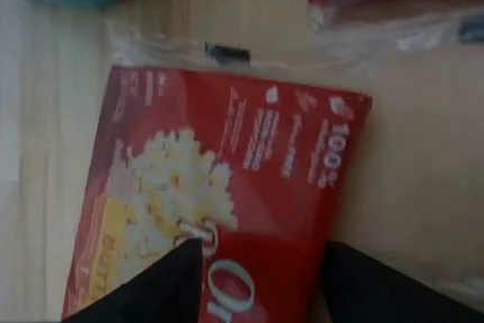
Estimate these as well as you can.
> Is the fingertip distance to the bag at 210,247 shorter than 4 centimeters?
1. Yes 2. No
1
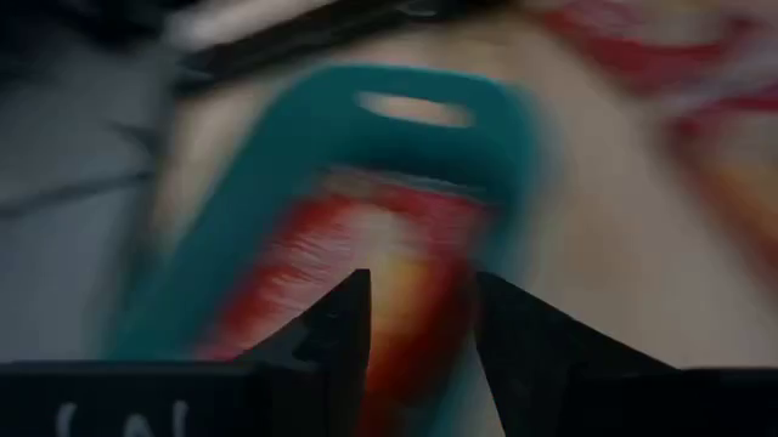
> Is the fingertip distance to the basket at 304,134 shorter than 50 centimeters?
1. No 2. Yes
2
